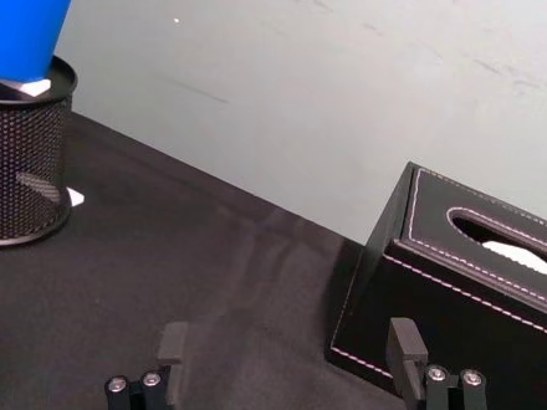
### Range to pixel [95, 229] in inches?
12.9 inches

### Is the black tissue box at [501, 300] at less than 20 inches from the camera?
Yep

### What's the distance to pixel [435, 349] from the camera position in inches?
10.8 inches

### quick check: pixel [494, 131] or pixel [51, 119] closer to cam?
Pixel [51, 119]

